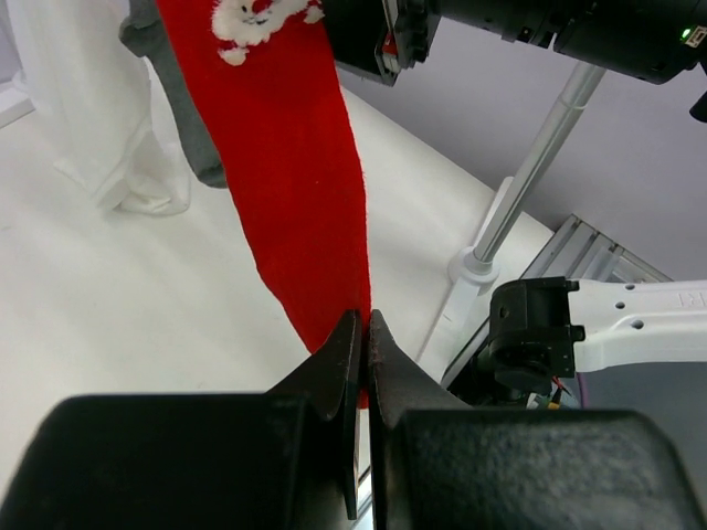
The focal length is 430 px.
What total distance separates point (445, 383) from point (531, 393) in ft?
0.292

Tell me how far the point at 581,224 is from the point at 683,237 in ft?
0.413

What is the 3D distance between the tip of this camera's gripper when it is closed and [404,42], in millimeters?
127

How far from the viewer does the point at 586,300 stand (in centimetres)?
34.7

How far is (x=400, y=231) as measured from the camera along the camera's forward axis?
22.58 inches

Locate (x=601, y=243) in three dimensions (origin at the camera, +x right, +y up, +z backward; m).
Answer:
(0.355, 0.033, -0.627)

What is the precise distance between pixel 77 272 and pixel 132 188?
0.351ft

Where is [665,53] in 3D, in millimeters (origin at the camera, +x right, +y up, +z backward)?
(119, 83, -166)

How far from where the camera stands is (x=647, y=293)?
330mm

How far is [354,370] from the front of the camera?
0.095 meters

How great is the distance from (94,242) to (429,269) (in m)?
0.394

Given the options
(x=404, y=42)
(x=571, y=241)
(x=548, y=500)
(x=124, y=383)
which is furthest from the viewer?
(x=571, y=241)

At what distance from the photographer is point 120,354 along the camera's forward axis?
42.0cm

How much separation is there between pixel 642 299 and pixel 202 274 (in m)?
0.425

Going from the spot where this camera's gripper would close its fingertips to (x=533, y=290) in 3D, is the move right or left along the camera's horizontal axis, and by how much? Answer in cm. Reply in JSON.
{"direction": "right", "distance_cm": 14.7}

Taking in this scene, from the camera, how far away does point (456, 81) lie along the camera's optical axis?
24.93 inches

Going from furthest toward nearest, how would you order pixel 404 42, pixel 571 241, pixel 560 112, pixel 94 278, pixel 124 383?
pixel 571 241 > pixel 94 278 > pixel 124 383 > pixel 560 112 > pixel 404 42

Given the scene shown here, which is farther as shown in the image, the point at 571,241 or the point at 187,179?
the point at 571,241

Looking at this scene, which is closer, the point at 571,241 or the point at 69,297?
the point at 69,297

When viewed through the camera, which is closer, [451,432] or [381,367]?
[451,432]

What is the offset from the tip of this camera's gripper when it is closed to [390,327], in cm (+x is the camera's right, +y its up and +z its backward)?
(3.5, -5.1, -34.1)

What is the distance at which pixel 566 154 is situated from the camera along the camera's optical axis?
0.599 metres

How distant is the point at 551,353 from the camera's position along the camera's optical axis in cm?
34.1

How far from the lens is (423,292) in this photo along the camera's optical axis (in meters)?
0.526

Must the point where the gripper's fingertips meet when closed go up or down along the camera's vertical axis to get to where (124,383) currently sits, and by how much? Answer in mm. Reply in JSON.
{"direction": "down", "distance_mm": 93}

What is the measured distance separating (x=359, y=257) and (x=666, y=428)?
20.47 inches

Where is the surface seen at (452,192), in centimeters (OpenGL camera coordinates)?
(13.7, 10.7, -63.4)
